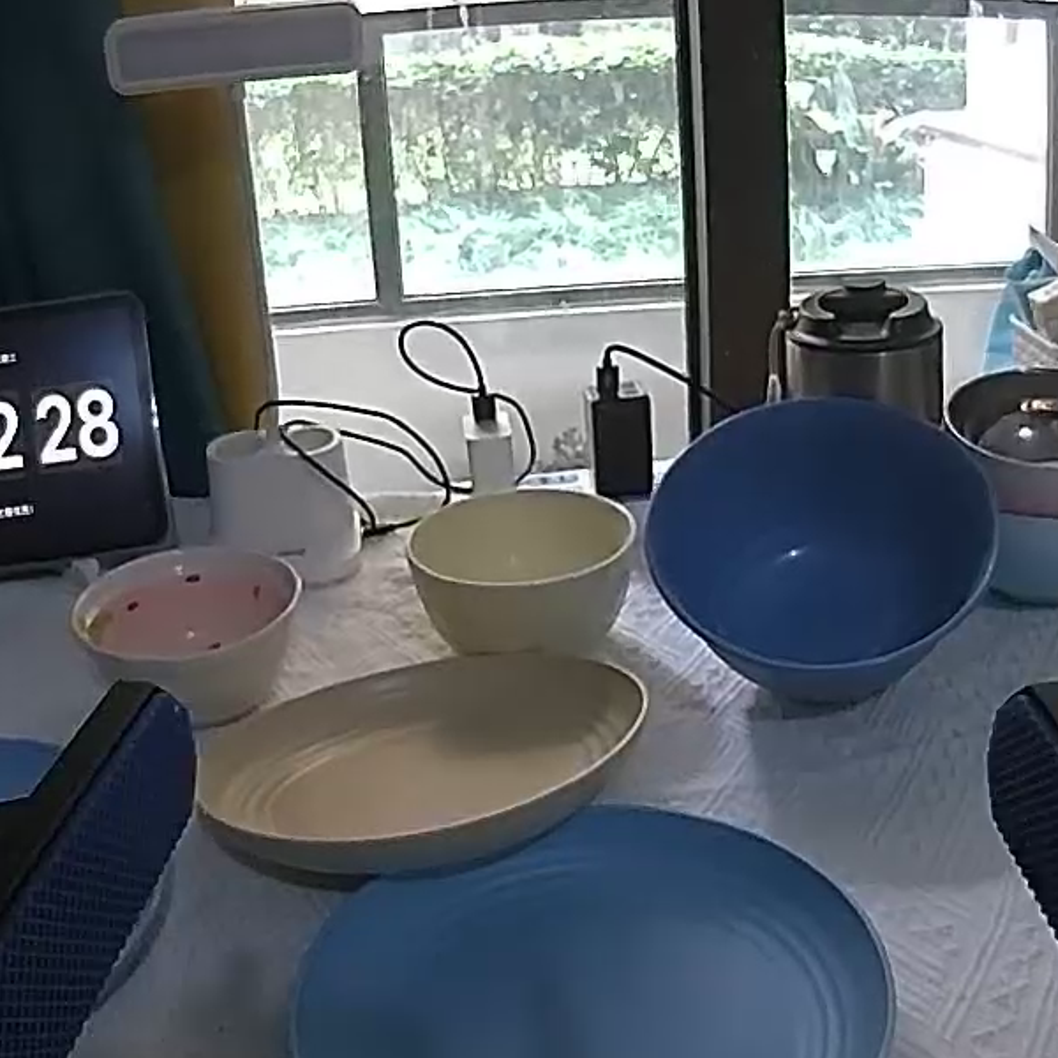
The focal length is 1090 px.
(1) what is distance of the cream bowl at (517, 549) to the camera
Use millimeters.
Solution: 599 millimeters
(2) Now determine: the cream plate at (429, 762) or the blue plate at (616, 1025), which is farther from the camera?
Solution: the cream plate
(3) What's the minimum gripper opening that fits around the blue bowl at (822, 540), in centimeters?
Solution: 15 centimeters
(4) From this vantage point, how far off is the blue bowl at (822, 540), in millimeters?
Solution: 545 millimeters
